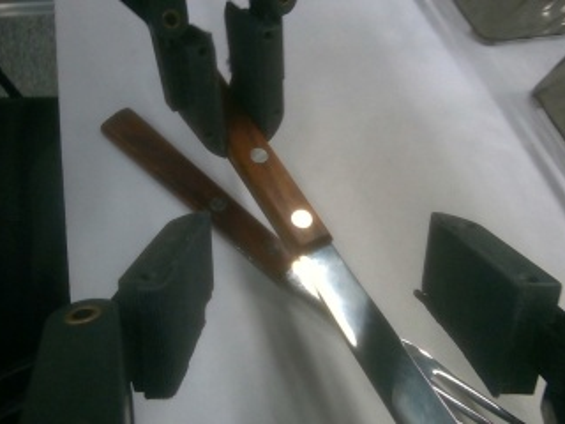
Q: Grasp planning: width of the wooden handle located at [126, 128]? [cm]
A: 1.3 centimeters
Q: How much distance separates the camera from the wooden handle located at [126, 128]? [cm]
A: 15.8 centimeters
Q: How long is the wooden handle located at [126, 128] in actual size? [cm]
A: 9.7 centimeters
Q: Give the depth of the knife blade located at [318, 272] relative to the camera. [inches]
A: 4.6 inches
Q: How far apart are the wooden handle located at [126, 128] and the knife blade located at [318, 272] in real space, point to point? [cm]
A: 10.2 centimeters
